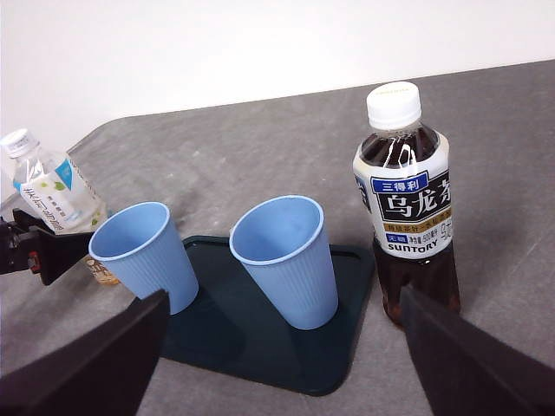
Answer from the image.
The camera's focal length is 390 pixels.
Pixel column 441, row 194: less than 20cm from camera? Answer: no
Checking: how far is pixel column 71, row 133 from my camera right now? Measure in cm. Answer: about 105.1cm
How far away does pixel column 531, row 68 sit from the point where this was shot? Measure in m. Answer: about 0.601m
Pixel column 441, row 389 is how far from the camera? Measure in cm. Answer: about 9.6cm
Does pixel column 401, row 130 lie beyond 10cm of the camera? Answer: yes
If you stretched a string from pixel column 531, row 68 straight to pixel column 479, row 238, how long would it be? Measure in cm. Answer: about 37.2cm
